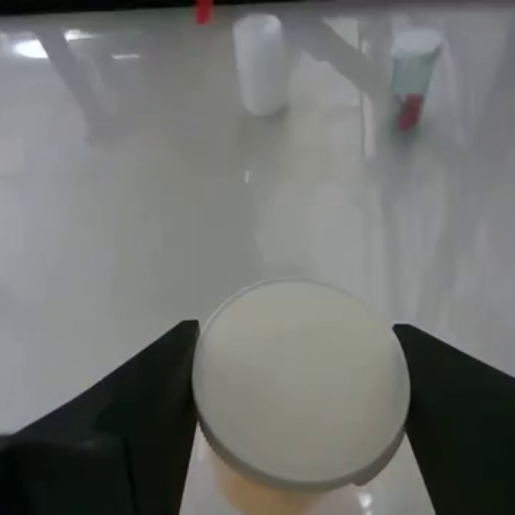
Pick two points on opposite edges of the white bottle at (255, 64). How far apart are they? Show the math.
Actual size ≈ 3.7 cm
Opposite edges: (236, 67), (290, 60)
Size in the image = sqrt((290 - 236)^2 + (67 - 60)^2) = 54 px
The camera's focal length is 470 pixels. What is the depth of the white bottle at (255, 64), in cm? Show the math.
Distance = focal length * actual size / size in the image = 470 * 3.7 / 54 = 32.2 cm
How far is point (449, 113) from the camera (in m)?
0.32
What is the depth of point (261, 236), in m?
0.28
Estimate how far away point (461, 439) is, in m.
0.08
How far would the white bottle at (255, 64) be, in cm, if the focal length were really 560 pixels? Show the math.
Distance = focal length * actual size / size in the image = 560 * 3.7 / 54 = 38.4 cm
